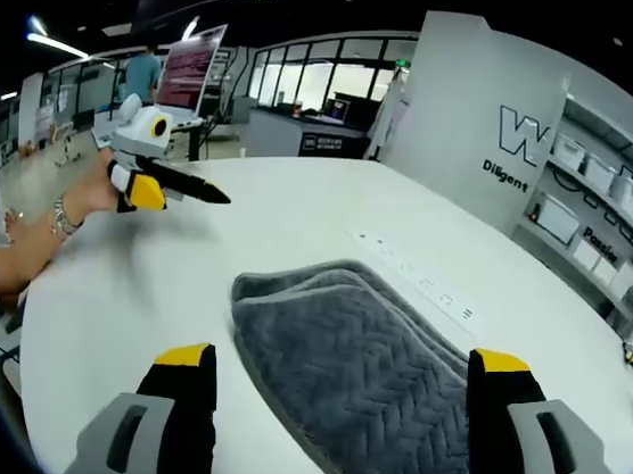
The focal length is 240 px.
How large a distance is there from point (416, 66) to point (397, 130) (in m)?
0.833

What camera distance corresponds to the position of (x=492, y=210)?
1.965 m

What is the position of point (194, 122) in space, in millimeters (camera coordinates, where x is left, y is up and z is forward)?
(289, 266, 463)

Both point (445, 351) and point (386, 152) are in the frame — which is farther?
point (386, 152)

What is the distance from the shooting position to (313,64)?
4098mm

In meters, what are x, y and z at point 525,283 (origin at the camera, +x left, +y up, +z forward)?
(-0.517, -0.116, 0.425)

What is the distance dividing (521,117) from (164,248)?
276.2cm

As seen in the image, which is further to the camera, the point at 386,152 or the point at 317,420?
the point at 386,152

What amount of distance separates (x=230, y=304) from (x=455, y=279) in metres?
0.372

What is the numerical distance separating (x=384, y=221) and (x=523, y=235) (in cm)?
218.5

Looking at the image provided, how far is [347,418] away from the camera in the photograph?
5.62 inches

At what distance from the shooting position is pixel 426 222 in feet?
1.889

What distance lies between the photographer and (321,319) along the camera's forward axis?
0.231 meters

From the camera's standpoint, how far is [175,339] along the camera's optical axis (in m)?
0.192

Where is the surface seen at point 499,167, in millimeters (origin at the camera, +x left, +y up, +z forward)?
(-1798, 712, 1822)

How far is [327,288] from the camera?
275 mm

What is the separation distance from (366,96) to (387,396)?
4.127 metres

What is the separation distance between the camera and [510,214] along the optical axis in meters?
1.810

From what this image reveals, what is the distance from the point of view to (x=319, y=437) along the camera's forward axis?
0.439 feet

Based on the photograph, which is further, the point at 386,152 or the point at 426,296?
the point at 386,152

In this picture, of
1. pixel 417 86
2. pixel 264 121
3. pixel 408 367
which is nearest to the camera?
pixel 408 367

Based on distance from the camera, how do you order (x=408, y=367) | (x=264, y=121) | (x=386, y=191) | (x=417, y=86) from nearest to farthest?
(x=408, y=367) < (x=386, y=191) < (x=417, y=86) < (x=264, y=121)

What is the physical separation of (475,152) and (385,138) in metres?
0.986
